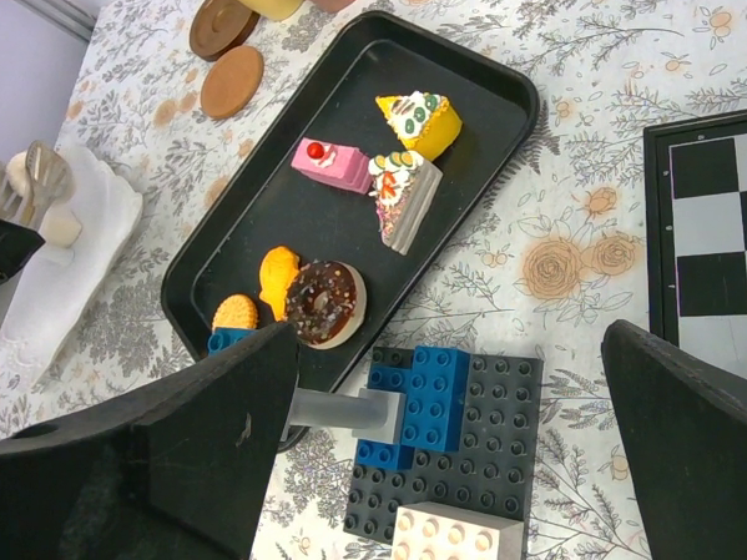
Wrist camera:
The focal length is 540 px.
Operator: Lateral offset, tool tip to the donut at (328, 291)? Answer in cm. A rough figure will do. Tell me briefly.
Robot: 9 centimetres left or so.
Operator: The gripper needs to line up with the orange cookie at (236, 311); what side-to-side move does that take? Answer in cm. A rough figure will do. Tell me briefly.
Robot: Should be 19 centimetres left.
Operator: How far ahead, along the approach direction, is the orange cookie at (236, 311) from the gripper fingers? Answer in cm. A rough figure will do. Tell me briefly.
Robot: The orange cookie at (236, 311) is 19 centimetres ahead.
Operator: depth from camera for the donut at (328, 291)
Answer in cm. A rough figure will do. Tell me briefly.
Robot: 40 centimetres.
